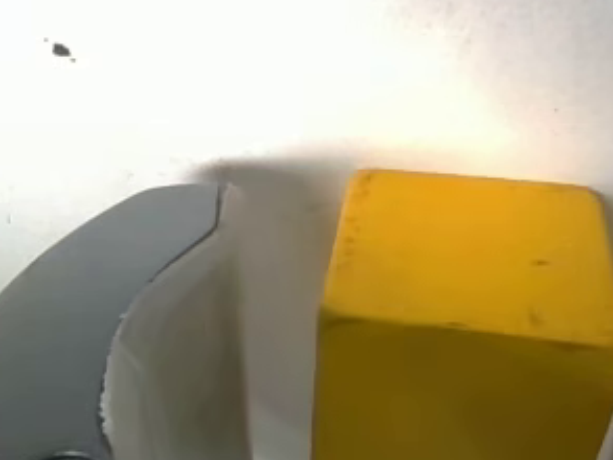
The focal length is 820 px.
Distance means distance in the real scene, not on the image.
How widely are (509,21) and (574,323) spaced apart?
47 millimetres

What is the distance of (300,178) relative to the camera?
0.472ft

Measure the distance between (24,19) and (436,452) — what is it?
0.10m

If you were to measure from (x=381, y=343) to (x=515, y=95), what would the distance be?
0.05m

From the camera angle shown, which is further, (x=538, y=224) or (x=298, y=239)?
(x=298, y=239)

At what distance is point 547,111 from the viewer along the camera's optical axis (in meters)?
0.13

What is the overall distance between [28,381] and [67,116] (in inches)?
2.95

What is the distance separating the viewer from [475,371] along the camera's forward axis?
104 millimetres

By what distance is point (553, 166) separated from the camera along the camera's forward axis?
0.14m

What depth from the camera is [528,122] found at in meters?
0.13

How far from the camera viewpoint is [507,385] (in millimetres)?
104

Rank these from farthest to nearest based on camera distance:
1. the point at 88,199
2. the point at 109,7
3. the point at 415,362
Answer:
the point at 88,199, the point at 109,7, the point at 415,362

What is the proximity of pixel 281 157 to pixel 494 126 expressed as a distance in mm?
35

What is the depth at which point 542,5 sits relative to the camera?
0.12 metres

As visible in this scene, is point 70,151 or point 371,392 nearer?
point 371,392

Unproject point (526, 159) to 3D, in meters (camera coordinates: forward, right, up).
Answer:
(0.136, 0.035, 0.011)

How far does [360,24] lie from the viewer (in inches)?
5.03

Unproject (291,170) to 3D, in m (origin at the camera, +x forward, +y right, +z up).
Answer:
(0.143, -0.003, 0.010)

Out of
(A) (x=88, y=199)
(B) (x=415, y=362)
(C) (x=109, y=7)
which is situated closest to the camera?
(B) (x=415, y=362)

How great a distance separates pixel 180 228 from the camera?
105 millimetres

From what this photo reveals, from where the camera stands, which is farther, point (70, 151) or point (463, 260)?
point (70, 151)

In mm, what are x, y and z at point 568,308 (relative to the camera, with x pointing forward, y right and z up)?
(106, 33, -10)
